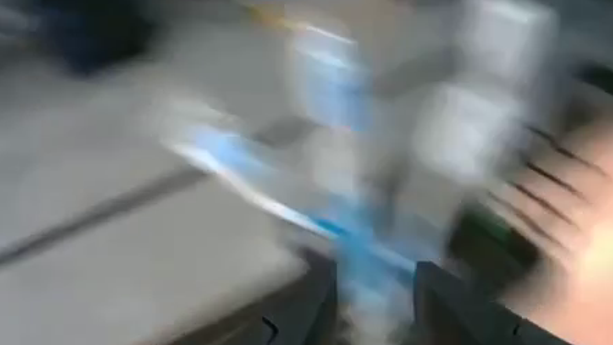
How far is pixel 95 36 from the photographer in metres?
2.341

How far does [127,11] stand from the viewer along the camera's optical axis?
93.51 inches

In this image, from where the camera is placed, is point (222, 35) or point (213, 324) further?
point (222, 35)

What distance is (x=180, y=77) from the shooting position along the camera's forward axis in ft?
7.360

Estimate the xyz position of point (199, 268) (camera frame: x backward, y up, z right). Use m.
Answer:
(-1.384, -0.297, -0.329)

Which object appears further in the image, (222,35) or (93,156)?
(222,35)

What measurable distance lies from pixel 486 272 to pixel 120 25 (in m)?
2.479

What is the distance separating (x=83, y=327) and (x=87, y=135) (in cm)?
97.9

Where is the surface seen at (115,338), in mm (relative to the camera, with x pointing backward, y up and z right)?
(-1241, -464, -531)

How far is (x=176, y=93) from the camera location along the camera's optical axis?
7.028ft

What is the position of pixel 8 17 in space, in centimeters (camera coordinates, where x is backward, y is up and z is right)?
(-238.0, 77.9, -149.6)

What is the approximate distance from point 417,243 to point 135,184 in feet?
5.132

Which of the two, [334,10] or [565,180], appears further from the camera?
[334,10]

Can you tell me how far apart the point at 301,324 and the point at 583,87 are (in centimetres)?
43.8

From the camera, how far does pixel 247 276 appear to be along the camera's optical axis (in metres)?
1.334

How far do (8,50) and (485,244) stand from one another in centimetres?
312.1

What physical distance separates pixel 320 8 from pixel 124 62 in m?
1.101

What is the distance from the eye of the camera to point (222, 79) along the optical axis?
2.176 meters

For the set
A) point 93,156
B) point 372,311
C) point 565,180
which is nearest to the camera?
point 372,311

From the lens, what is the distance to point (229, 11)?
8.980 ft

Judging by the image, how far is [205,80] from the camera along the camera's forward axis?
86.14 inches

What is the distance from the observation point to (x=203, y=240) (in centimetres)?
146.3

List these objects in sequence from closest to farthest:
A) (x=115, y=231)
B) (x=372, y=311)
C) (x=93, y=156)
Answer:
1. (x=372, y=311)
2. (x=115, y=231)
3. (x=93, y=156)
